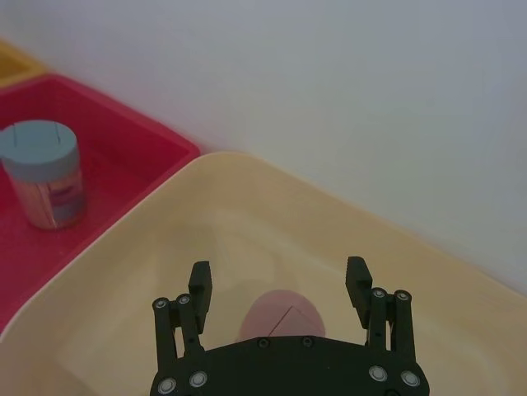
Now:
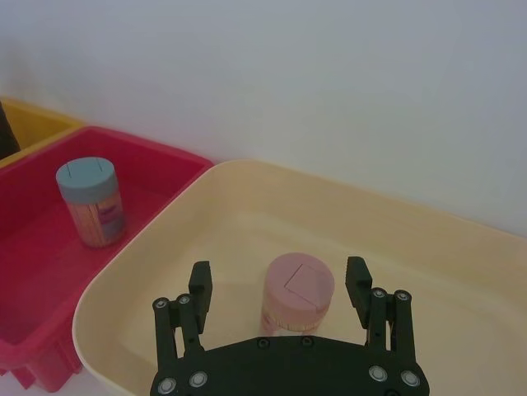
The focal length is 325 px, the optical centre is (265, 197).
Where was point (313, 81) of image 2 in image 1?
[339, 80]
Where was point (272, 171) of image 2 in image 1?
[268, 172]
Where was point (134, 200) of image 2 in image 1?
[100, 174]
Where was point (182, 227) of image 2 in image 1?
[153, 226]
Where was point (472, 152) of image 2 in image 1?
[499, 199]
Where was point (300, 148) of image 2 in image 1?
[306, 152]
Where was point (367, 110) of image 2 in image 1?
[395, 128]
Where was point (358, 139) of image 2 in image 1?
[375, 157]
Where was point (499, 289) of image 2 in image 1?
[483, 339]
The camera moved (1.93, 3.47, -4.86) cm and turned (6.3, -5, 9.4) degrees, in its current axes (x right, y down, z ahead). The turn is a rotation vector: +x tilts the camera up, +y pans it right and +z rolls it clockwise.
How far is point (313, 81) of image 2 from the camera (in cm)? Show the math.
In image 1: (339, 80)
Lens distortion: small
With the camera's turn undone = (339, 80) rotated by (-6.3, 5, -9.4) degrees = (349, 104)
Disparity in x = 349 − 313 = 36 px
Pixels from centre = 349 − 265 = 84 px
Depth = (focal length × move right − pixels from centre × move ahead) / disparity = (325 × 1.93 − 84 × (-4.86)) / 36 = (627.25 − (-408.24)) / 36 = 1035.49 / 36 = 28.8 cm
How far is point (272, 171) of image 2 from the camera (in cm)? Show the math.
In image 1: (268, 172)
Lens distortion: small
With the camera's turn undone = (268, 172) rotated by (-6.3, 5, -9.4) degrees = (295, 205)
Disparity in y = 205 − 171 = 34 px
Pixels from centre = 205 − 197 = 8 px
Depth = (focal length × move down − pixels from centre × move ahead) / disparity = (325 × 3.47 − 8 × (-4.86)) / 34 = (1127.75 − (-38.88)) / 34 = 1166.63 / 34 = 34.3 cm
